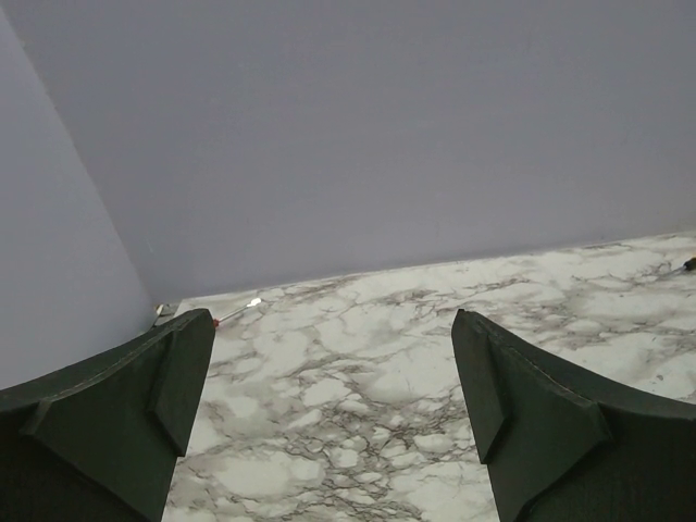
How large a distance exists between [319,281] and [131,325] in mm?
318

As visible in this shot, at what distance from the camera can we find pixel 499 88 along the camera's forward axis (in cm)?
59.1

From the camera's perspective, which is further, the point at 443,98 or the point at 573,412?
the point at 443,98

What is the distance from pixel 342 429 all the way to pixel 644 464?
44.8 cm

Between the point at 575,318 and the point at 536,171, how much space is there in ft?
0.77

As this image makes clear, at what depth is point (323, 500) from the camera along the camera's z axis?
0.41 metres

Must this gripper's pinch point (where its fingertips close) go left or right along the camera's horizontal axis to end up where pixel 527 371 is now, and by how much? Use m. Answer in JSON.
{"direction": "right", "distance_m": 0.045}

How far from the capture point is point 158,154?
0.63m

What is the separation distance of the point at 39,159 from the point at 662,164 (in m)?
0.89

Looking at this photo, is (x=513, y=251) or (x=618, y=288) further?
(x=513, y=251)

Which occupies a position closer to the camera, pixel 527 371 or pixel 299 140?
pixel 527 371

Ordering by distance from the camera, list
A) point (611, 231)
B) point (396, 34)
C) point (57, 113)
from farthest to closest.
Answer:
point (611, 231)
point (57, 113)
point (396, 34)

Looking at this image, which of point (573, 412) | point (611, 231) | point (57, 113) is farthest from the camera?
point (611, 231)

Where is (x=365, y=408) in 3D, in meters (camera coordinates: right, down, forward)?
(0.017, 0.165, 0.494)

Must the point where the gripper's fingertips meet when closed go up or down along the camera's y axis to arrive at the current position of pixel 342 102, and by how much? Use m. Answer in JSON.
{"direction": "up", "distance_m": 0.249}

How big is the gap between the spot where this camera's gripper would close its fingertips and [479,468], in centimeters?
34.2

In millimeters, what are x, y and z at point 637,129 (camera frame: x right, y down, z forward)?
(423, -202, 623)

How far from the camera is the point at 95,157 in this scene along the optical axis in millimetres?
632

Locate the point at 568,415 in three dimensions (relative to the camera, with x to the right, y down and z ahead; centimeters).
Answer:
(3.8, 2.6, 7.4)

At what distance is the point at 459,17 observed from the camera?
54.3 cm

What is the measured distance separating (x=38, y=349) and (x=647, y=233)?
0.92 m

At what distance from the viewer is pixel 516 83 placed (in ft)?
1.93

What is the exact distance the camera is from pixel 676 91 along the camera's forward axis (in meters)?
0.59

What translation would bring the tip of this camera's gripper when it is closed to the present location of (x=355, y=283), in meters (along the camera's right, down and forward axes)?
(0.012, 0.010, 0.567)

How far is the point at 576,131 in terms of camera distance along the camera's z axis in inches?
24.56

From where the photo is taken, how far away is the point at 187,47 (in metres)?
0.56

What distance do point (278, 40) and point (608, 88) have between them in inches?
18.10
